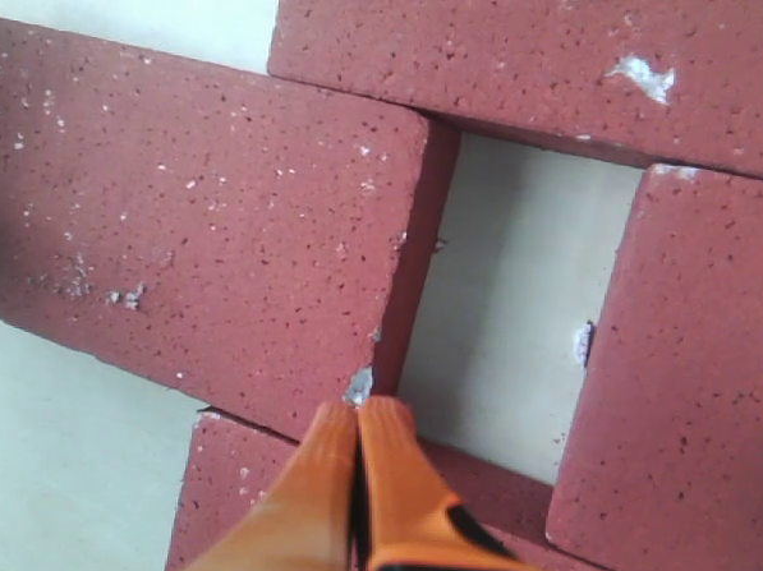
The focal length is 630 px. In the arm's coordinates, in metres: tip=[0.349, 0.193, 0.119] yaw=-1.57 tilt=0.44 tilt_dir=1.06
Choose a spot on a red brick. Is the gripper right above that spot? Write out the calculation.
Red brick: at (511, 69)
Going straight down, the gripper lands at: (488, 317)
Offset right in the picture ≈ 0.010 m
Offset up in the picture ≈ 0.085 m
Picture right, in the arm's axes = (cos(yaw), sin(yaw)) = (cos(-1.57), sin(-1.57)) = (0.001, -1.000)
Picture up, in the arm's axes = (-sin(yaw), cos(yaw)) = (1.000, 0.001)
Move = offset right · picture right + offset up · picture up = 0.010 · (0.001, -1.000) + 0.085 · (1.000, 0.001) = (0.085, -0.010) m
Goal = tip + move = (0.349, 0.193) + (0.085, -0.010) = (0.434, 0.183) m
Distance to move = √(0.085² + (-0.010)²) = 0.086 m
Lined up (within 0.02 m)? 0.086 ≥ 0.02, so no
